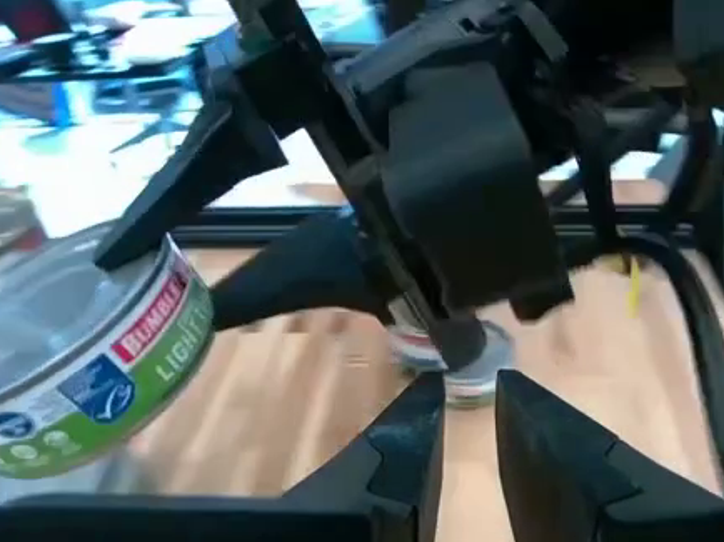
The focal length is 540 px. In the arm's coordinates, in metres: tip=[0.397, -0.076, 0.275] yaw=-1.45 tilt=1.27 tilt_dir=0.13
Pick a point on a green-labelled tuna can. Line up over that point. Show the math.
Green-labelled tuna can: at (50, 366)
Spot straight below the gripper: below the image
Error right in the image ≈ -0.109 m
Error up in the image ≈ 0.027 m
Image right, in the arm's axes = (cos(yaw), sin(yaw)) = (cos(-1.45), sin(-1.45)) = (0.121, -0.993)
Image up, in the arm's axes = (-sin(yaw), cos(yaw)) = (0.993, 0.121)
Move = error right · image right + error up · image up = -0.109 · (0.121, -0.993) + 0.027 · (0.993, 0.121) = (0.014, 0.112) m
Goal = tip + move = (0.397, -0.076) + (0.014, 0.112) = (0.411, 0.036) m
Distance to move = √(0.014² + 0.112²) = 0.113 m
Lined up already (within 0.02 m)? 0.113 ≥ 0.02, so no
